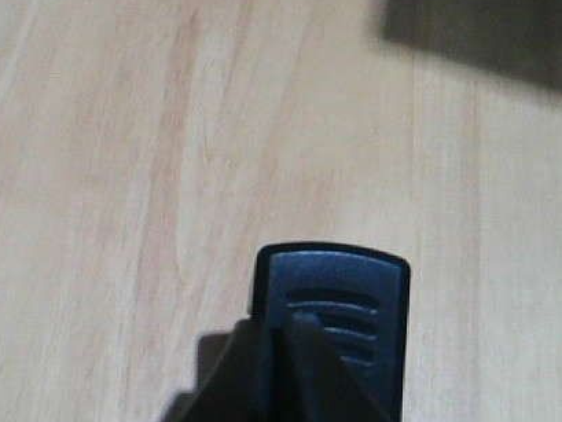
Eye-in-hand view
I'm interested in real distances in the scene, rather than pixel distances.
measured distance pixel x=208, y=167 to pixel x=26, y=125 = 64 millimetres
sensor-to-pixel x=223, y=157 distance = 238 millimetres
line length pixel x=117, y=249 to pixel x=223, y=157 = 49 millimetres
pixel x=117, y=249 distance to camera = 219 millimetres
